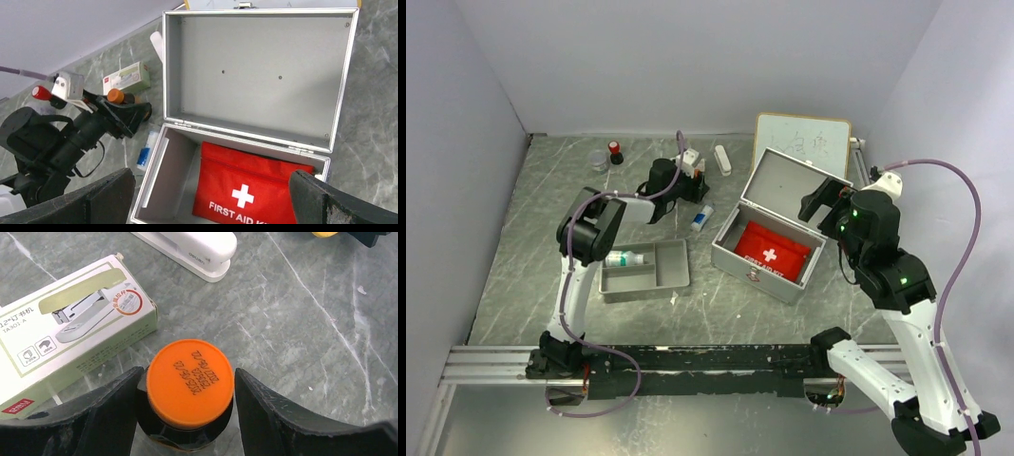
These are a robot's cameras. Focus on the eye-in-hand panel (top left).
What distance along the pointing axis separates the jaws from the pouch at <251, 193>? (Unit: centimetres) Something like 11.8 centimetres.
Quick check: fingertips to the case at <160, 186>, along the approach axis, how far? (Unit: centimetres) 13.8 centimetres from the fingertips.
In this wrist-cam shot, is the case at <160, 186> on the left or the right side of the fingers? Looks like left.
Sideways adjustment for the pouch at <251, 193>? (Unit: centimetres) I'd say 4.9 centimetres to the right.
